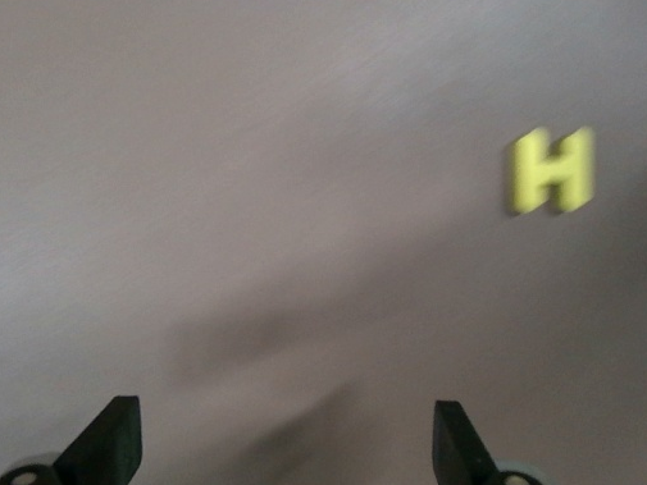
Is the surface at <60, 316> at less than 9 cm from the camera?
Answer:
Nope
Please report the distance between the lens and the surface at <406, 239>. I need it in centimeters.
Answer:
20.9 cm
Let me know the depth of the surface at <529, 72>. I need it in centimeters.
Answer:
21.1 cm
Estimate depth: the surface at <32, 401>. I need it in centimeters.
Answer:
19.3 cm
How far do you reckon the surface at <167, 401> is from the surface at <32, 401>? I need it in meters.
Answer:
0.052 m
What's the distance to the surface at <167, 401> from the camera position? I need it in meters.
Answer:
0.201 m
